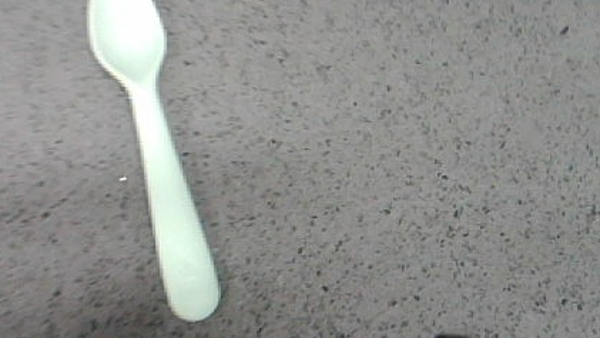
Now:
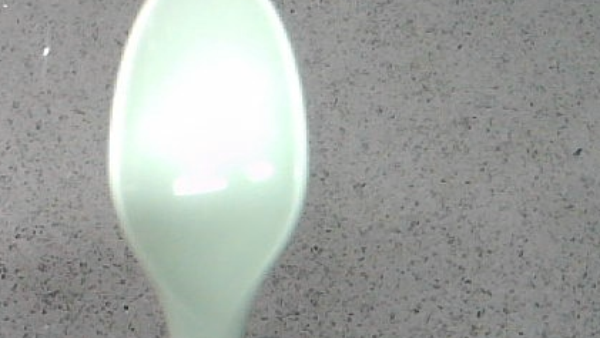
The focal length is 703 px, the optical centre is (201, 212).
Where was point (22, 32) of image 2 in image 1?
out of view
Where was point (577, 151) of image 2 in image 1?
[562, 29]
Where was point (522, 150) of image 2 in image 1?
[502, 27]
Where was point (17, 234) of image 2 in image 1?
out of view
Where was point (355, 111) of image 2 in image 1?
out of view
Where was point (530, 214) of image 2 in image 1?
[511, 99]
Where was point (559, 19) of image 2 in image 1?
out of view
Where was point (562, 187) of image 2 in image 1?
[545, 69]
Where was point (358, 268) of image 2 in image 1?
[321, 163]
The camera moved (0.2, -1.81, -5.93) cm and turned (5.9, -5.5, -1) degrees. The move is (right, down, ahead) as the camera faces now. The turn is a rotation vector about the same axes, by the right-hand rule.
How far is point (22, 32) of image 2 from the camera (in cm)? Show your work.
Match in image 1: out of view, so can't triangulate
Depth by eye ≈ 41.1 cm
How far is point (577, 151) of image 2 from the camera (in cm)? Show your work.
Match in image 1: (562, 29)
Lens distortion: small
Corrected for the turn = (562, 29) rotated by (-5.9, 5.5, 1) degrees = (646, 104)
Parallax in x = 646 − 577 = 69 px
Pixels from centre = 646 − 201 = 445 px
Depth = (focal length × move right − pixels from centre × move ahead) / parallax = (703 × 0.2 − 445 × (-5.93)) / 69 = (140.6 − (-2638.85)) / 69 = 2779.45 / 69 = 40.3 cm
